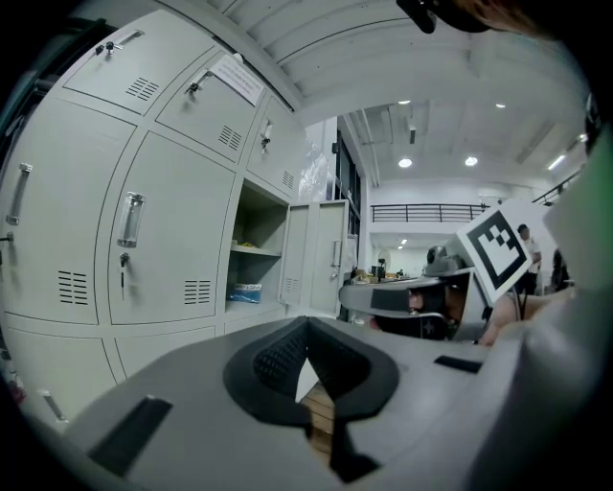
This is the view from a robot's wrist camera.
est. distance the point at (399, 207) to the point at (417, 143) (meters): 2.73
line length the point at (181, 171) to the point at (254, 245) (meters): 0.56
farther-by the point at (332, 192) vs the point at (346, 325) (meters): 2.07
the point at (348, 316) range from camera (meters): 1.96
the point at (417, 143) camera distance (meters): 3.71
